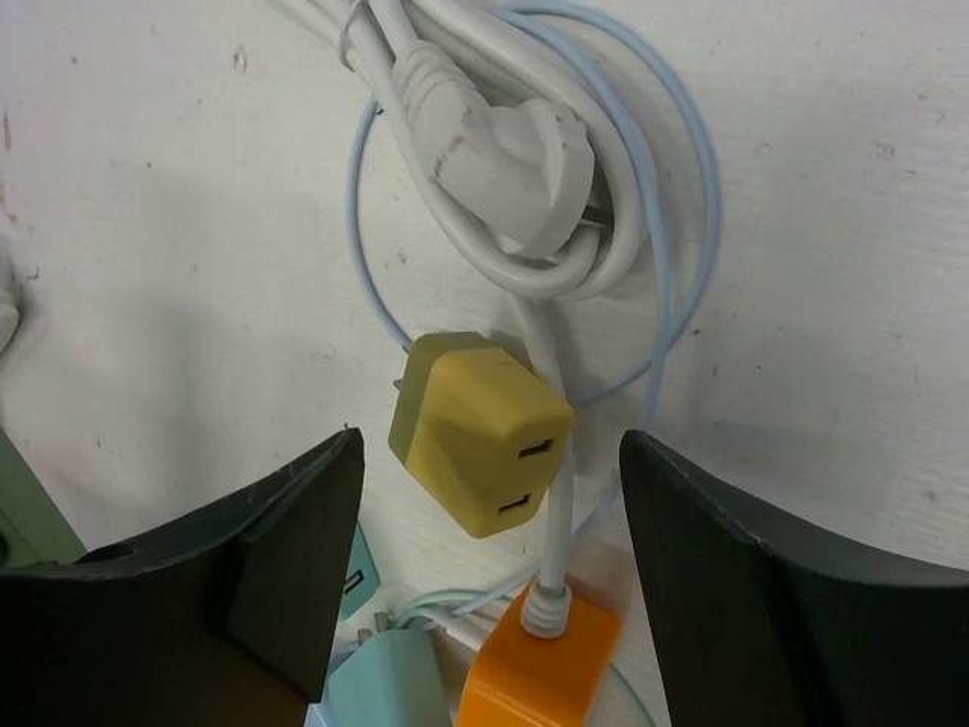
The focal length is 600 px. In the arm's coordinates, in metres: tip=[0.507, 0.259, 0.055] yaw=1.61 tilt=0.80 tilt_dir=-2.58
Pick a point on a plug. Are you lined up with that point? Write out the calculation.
Plug: at (479, 423)
Where the gripper would land if lowered vertically: (491, 444)
Error right in the image: about -0.002 m
Error up in the image: about 0.005 m
Image right, in the arm's axes = (cos(yaw), sin(yaw)) = (cos(1.61), sin(1.61)) = (-0.039, 0.999)
Image up, in the arm's axes = (-sin(yaw), cos(yaw)) = (-0.999, -0.039)
Move = error right * image right + error up * image up = -0.002 * (-0.039, 0.999) + 0.005 * (-0.999, -0.039) = (-0.005, -0.002) m
Goal = tip + move = (0.507, 0.259) + (-0.005, -0.002) = (0.502, 0.257) m
Distance to move = sqrt((-0.005)^2 + (-0.002)^2) = 0.005 m
Lined up (within 0.02 m)? 0.005 < 0.02, so yes
